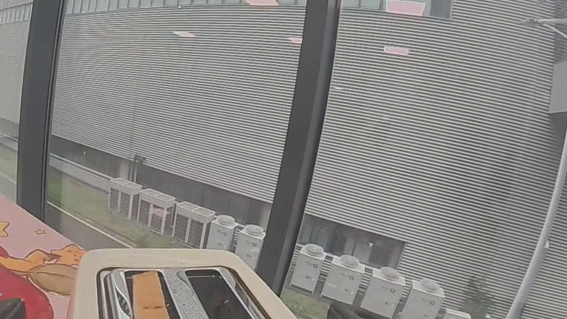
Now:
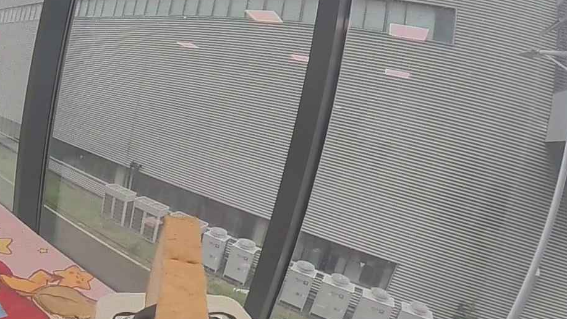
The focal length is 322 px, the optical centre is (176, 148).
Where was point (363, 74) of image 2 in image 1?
[360, 53]
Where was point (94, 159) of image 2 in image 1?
[96, 154]
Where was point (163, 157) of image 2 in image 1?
[163, 147]
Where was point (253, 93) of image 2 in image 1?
[251, 77]
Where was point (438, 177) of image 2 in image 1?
[441, 151]
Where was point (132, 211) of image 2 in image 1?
[138, 203]
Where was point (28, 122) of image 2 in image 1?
[26, 120]
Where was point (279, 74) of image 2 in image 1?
[277, 58]
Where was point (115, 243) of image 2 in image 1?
[118, 237]
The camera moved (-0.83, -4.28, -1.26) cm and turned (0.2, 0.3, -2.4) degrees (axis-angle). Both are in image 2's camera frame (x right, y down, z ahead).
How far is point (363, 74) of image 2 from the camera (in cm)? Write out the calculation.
In image 1: (360, 53)
Lens distortion: too large to triangulate
Depth by eye: about 90.4 cm
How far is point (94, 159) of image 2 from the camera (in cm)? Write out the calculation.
In image 1: (96, 154)
Lens distortion: small
Without the rotation = (96, 154) rotated by (-0.2, -0.3, 2.4) degrees = (94, 152)
Disparity in y = 152 - 159 = -7 px, too small to triangulate
Depth by eye: about 165.2 cm
